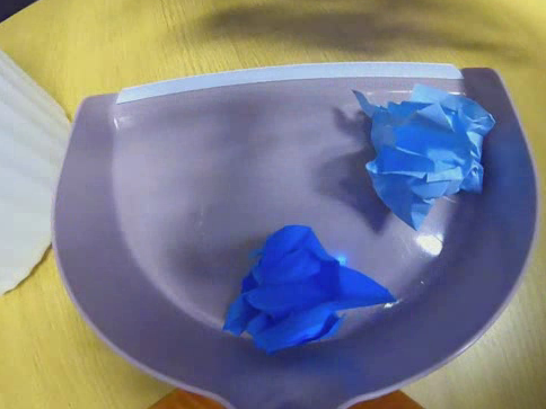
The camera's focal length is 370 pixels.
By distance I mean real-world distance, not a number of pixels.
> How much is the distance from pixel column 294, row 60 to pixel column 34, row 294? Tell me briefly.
Around 23.2 centimeters.
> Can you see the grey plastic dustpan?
Yep.
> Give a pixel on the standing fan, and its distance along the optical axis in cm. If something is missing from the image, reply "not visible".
not visible
